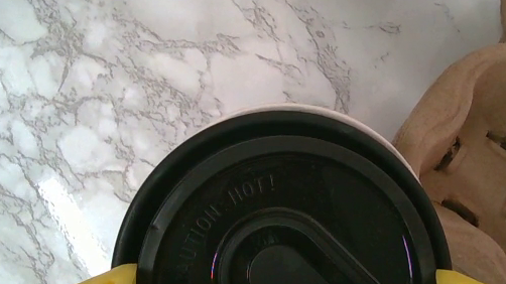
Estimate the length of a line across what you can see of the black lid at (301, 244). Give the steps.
Real size ≈ 7.9 cm
Endpoints: (116, 246), (444, 244)
Size in pixels = √((444 - 116)² + (246 - 244)²) = 328 px
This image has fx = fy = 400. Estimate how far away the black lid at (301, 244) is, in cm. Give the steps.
Distance from the camera = focal length · real size / size in pixels = 400 · 7.9 / 328 = 9.6 cm
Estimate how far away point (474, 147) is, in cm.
21.1
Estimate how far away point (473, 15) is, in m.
0.25
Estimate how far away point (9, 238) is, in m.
0.21
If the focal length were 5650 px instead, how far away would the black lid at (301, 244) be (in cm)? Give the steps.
Distance from the camera = focal length · real size / size in pixels = 5650 · 7.9 / 328 = 136.1 cm
